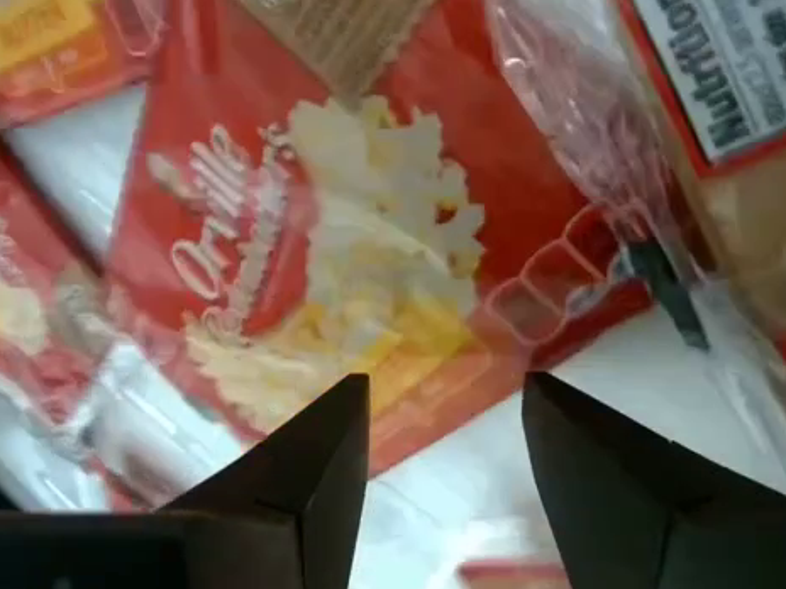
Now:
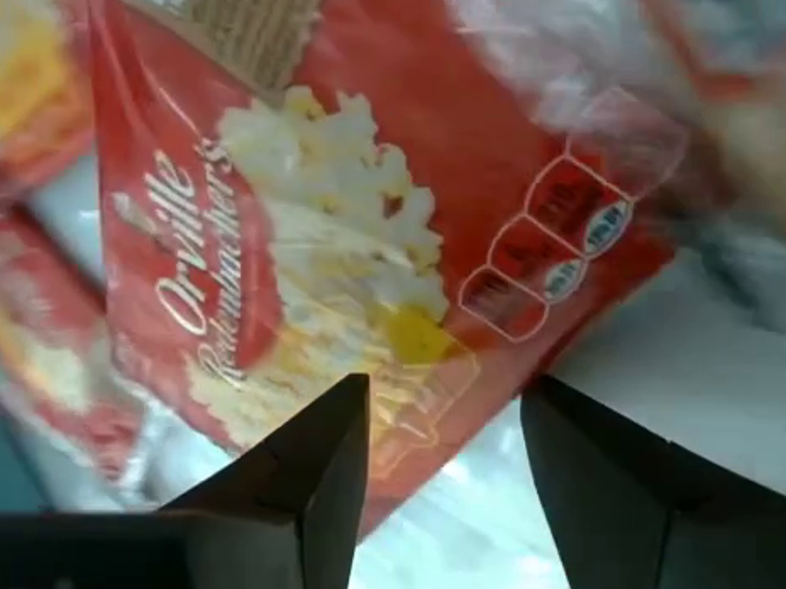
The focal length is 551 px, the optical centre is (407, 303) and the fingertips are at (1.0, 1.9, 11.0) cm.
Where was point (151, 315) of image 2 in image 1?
[159, 274]
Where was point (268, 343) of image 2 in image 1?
[283, 316]
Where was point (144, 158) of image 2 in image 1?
[199, 128]
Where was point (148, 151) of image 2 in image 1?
[205, 123]
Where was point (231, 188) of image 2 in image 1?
[287, 173]
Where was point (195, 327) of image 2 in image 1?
[206, 291]
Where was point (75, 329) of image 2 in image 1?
[43, 270]
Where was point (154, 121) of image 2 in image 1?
[221, 97]
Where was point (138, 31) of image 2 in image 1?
[223, 12]
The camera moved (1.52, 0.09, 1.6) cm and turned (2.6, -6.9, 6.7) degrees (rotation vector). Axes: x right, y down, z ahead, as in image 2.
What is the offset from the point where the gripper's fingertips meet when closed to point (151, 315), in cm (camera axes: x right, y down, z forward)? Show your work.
Match in image 1: (159, 274)
Lens distortion: small
With the camera's turn undone = (159, 274) rotated by (-2.6, 6.9, -6.7) degrees = (235, 324)
Disparity in x = 235 - 151 = 84 px
Pixels from centre = 235 - 407 = -172 px
Depth = (focal length × move right - pixels from centre × move ahead) / disparity = (551 × 1.52 - (-172) × 1.6) / 84 = (837.52 - (-275.2)) / 84 = 1112.72 / 84 = 13.2 cm
Right of the camera = (x - centre x) × depth / focal length = (151 - 407) × 13.2 / 551 = -6.1 cm
Down from the camera = (y - centre y) × depth / focal length = (315 - 303) × 13.2 / 551 = 0.3 cm
Offset = (right, down, depth) - fingertips = (-6.1, 0.3, 13.2) - (1.0, 1.9, 11.0) = (-7.1, -1.6, 2.2) cm
Would closing now pinch that exact spot? no
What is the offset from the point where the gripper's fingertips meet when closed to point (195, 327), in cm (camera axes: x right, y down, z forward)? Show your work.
Match in image 1: (206, 291)
Lens distortion: small
With the camera's turn undone = (206, 291) rotated by (-2.6, 6.9, -6.7) degrees = (279, 335)
Disparity in x = 279 - 195 = 84 px
Pixels from centre = 279 - 407 = -128 px
Depth = (focal length × move right - pixels from centre × move ahead) / disparity = (551 × 1.52 - (-128) × 1.6) / 84 = (837.52 - (-204.8)) / 84 = 1042.32 / 84 = 12.4 cm
Right of the camera = (x - centre x) × depth / focal length = (195 - 407) × 12.4 / 551 = -4.8 cm
Down from the camera = (y - centre y) × depth / focal length = (327 - 303) × 12.4 / 551 = 0.5 cm
Offset = (right, down, depth) - fingertips = (-4.8, 0.5, 12.4) - (1.0, 1.9, 11.0) = (-5.8, -1.4, 1.4) cm
Would closing now pinch that exact spot? no
